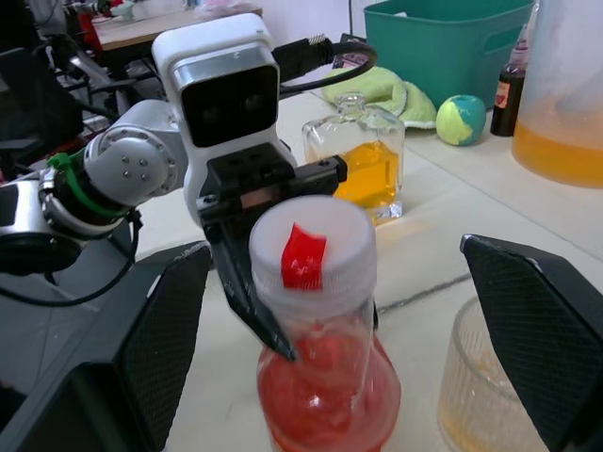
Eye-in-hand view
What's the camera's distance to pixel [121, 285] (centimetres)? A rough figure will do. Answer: around 7 centimetres
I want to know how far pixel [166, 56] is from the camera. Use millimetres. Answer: around 136 millimetres
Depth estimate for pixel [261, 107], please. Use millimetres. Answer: around 163 millimetres
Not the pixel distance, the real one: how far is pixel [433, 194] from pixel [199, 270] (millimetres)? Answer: around 395 millimetres
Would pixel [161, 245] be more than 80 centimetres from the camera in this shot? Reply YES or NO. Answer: NO
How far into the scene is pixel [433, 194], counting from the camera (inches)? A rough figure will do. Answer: around 17 inches
